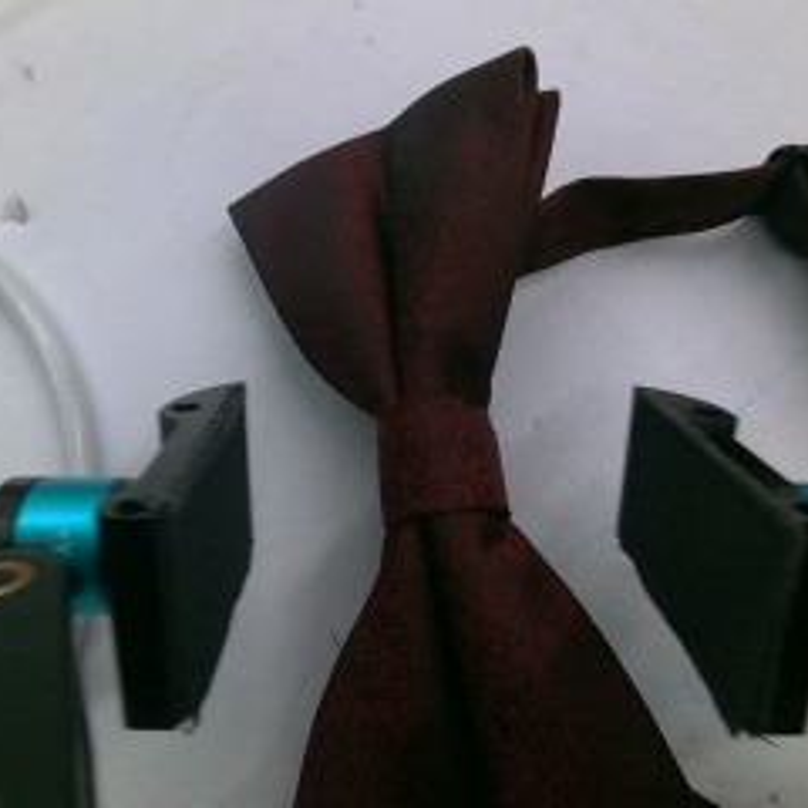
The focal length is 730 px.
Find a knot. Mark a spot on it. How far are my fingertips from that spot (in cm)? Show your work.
Where the fingertips would meet: at (429, 452), depth: about 11.4 cm
Knot: at (439, 452), depth: about 8.3 cm
Forward = object depth - fingertip depth = 8.3 - 11.4 = -3.1 cm
Right of the fingertips: about -0.1 cm
Down from the fingertips: about -0.2 cm
Straight-line distance = sqrt(forward^2 + right^2 + down^2) = sqrt((-3.1)^2 + (-0.1)^2 + (-0.2)^2) = 3.1 cm
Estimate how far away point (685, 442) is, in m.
0.080
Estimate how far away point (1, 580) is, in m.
0.064
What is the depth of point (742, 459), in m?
0.075
